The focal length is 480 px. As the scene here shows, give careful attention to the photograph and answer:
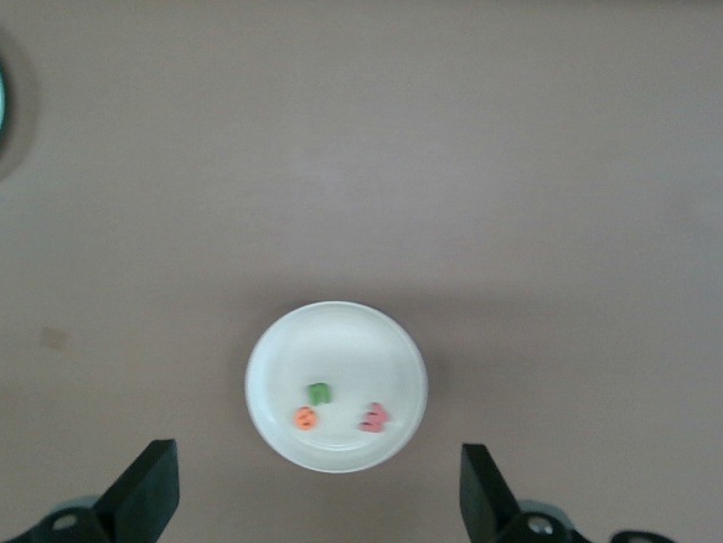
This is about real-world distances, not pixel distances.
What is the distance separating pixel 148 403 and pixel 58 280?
17.7 centimetres

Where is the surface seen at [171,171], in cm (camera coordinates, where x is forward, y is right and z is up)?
(53.7, -21.4, 11.2)

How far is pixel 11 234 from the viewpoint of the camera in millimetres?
547

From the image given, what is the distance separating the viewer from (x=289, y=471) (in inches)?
22.29

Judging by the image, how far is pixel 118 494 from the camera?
116 mm

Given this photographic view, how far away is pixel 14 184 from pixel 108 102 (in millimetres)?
146

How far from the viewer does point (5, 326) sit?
55.6 cm

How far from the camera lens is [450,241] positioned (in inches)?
21.22

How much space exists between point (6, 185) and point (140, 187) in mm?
157

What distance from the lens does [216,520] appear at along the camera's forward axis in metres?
0.57

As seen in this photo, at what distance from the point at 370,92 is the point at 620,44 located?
0.27m

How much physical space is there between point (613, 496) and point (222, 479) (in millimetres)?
464

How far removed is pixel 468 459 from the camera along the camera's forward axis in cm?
13.7

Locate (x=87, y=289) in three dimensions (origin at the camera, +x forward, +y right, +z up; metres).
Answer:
(0.551, -0.319, -0.021)

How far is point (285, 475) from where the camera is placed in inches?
22.32

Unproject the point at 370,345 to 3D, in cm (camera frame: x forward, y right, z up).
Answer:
(54.9, 1.0, -8.4)

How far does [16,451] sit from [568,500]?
66.6 centimetres

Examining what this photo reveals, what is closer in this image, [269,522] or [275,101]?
[275,101]

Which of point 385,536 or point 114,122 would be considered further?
point 385,536

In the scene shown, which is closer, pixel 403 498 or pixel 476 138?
pixel 476 138

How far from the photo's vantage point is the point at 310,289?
0.55m
